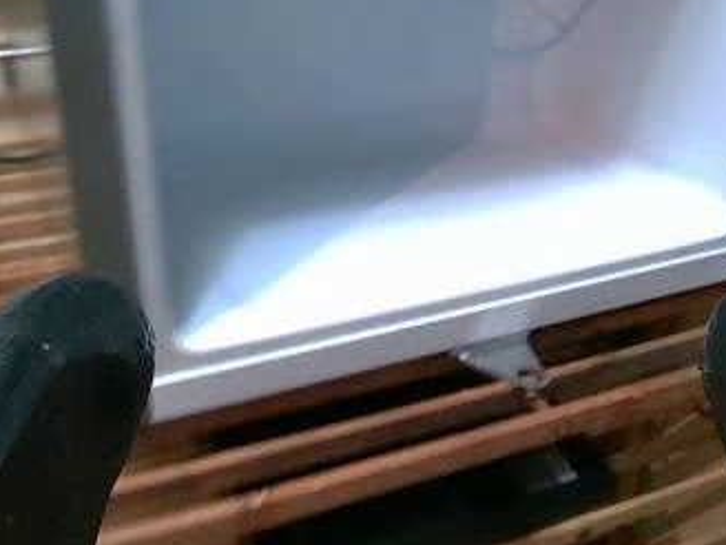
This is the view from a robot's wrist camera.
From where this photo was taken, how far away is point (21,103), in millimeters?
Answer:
724 mm
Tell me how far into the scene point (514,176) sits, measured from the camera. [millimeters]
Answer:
585 mm
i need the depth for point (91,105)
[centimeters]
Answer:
34.7 cm
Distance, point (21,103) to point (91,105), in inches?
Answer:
16.5 in
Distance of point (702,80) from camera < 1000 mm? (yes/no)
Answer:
yes
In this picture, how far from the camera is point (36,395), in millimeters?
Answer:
72 mm
